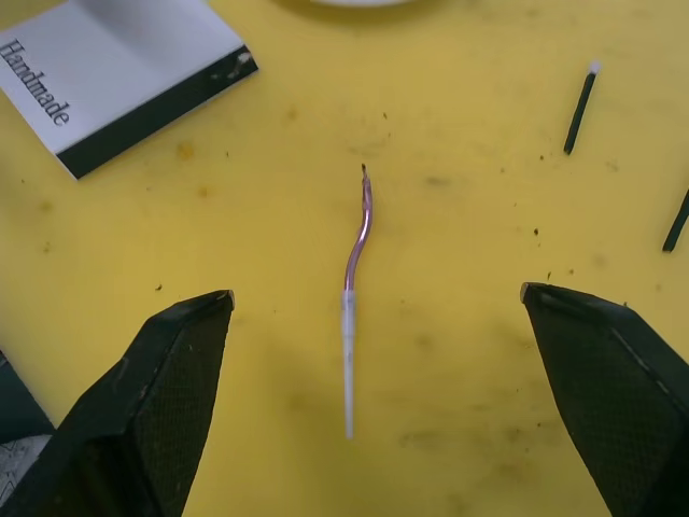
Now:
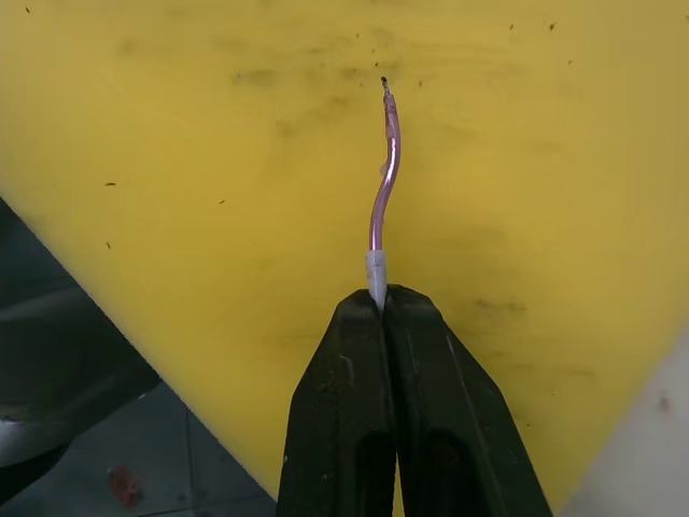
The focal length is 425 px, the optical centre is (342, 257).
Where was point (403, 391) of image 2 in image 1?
on the gripper
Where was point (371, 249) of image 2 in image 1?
moved
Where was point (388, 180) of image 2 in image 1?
moved
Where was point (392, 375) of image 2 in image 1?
on the gripper
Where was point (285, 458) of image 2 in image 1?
on the gripper
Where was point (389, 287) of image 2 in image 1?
on the gripper
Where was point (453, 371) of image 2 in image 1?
on the gripper
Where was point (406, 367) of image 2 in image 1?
on the gripper
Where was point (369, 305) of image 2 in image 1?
on the gripper
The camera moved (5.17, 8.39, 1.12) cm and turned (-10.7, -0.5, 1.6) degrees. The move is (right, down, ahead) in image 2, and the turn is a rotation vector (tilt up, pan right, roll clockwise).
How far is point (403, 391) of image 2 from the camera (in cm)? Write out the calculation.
In image 1: it moves with the camera, so can't triangulate
Depth: about 6.8 cm
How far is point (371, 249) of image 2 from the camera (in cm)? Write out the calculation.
In image 1: it moved, so can't triangulate
Depth: about 9.7 cm
